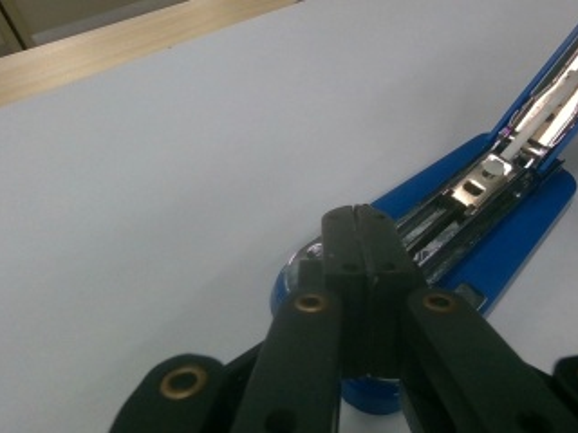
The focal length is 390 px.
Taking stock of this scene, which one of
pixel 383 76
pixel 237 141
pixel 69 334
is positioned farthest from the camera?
pixel 383 76

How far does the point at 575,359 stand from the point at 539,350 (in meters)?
0.077

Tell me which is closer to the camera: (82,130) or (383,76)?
(82,130)

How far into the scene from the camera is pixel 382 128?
0.643 feet

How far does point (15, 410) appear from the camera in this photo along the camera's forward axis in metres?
0.117

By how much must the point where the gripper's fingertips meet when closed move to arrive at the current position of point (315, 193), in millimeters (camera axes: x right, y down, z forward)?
(-6, -17, 56)

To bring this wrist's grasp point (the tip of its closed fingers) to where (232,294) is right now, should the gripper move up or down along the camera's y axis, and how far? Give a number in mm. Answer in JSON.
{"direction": "down", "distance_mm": 20}

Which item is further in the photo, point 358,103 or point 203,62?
point 203,62

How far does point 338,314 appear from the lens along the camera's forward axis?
0.070 meters

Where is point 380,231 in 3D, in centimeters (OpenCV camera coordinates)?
(2.2, 0.4, 9.3)

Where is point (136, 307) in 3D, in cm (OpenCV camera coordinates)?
(-5.2, 3.1, 13.7)

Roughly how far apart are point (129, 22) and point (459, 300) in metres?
0.340

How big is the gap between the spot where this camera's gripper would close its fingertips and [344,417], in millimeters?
51

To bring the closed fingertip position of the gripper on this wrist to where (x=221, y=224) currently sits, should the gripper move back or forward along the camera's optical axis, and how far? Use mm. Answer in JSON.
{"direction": "forward", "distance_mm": 46}

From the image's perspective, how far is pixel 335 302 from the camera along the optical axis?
7.3 cm

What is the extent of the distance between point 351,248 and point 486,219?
0.216 ft

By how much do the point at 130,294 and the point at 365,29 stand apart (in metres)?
0.223

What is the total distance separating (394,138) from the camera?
19.1 centimetres

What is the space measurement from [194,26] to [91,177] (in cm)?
19.1

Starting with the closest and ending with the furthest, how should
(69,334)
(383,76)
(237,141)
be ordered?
(69,334) → (237,141) → (383,76)

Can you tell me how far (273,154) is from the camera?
0.185 m

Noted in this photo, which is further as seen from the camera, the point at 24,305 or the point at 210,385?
the point at 24,305

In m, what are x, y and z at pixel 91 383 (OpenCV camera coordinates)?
(-0.059, 0.050, 0.121)

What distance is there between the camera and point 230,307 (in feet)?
0.445

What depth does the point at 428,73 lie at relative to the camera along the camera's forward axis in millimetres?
228

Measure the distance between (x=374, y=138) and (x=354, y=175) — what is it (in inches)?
1.15

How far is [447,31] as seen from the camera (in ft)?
0.851
